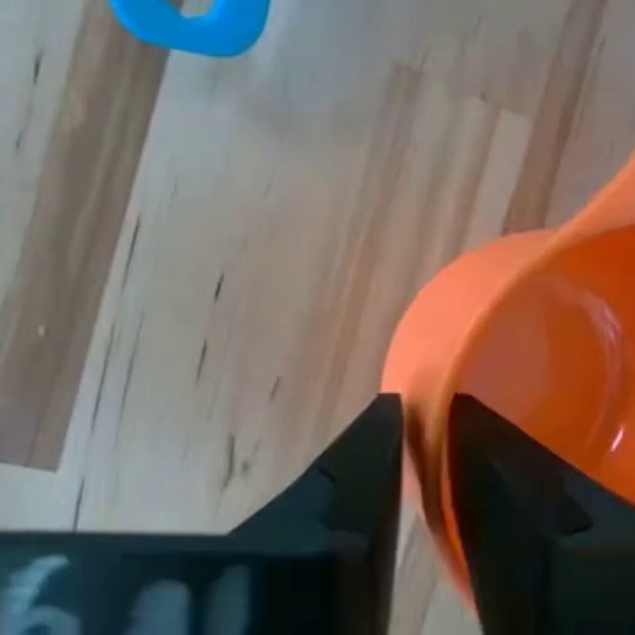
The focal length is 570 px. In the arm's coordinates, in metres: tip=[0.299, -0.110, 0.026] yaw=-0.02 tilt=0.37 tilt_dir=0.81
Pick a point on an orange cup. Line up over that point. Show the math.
Orange cup: at (625, 325)
Where the gripper would land: (384, 387)
Offset right in the picture: about 0.059 m
Offset up in the picture: about 0.014 m
Picture right, in the arm's axes = (cos(yaw), sin(yaw)) = (cos(-0.02), sin(-0.02)) = (1.000, -0.020)
Picture up, in the arm's axes = (-sin(yaw), cos(yaw)) = (0.020, 1.000)
Move = offset right * picture right + offset up * picture up = 0.059 * (1.000, -0.020) + 0.014 * (0.020, 1.000) = (0.059, 0.013) m
Target = tip + move = (0.299, -0.110) + (0.059, 0.013) = (0.358, -0.097) m
Distance to move = sqrt(0.059^2 + 0.013^2) = 0.060 m
Already lined up (within 0.02 m)? 0.060 >= 0.02, so no
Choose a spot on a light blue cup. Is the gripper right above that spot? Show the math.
Light blue cup: at (217, 34)
Where the gripper would land: (384, 387)
Offset right in the picture: about -0.038 m
Offset up in the picture: about 0.074 m
Picture right, in the arm's axes = (cos(yaw), sin(yaw)) = (cos(-0.02), sin(-0.02)) = (1.000, -0.020)
Picture up, in the arm's axes = (-sin(yaw), cos(yaw)) = (0.020, 1.000)
Move = offset right * picture right + offset up * picture up = -0.038 * (1.000, -0.020) + 0.074 * (0.020, 1.000) = (-0.037, 0.075) m
Target = tip + move = (0.299, -0.110) + (-0.037, 0.075) = (0.262, -0.035) m
Distance to move = sqrt((-0.037)^2 + 0.075^2) = 0.084 m
Lined up (within 0.02 m)? 0.084 >= 0.02, so no
